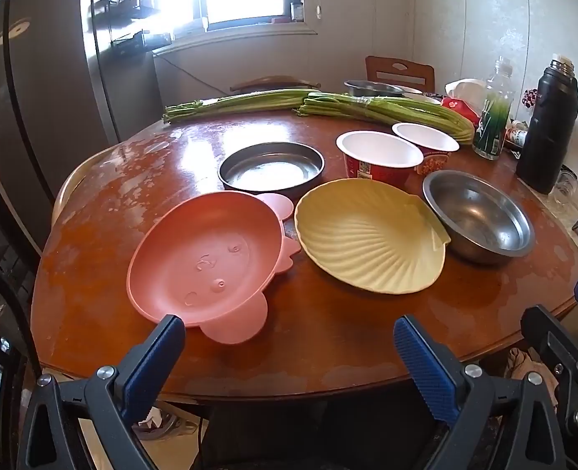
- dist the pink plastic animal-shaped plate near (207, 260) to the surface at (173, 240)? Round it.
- Around 4 centimetres, point to point.
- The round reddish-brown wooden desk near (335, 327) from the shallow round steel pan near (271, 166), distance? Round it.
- Roughly 25 centimetres.
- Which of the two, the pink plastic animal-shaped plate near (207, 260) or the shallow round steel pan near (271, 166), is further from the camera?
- Farther: the shallow round steel pan
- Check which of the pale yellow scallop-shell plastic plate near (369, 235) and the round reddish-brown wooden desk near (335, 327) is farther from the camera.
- Farther: the pale yellow scallop-shell plastic plate
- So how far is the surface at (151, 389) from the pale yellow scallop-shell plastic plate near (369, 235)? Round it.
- Close to 22 centimetres.
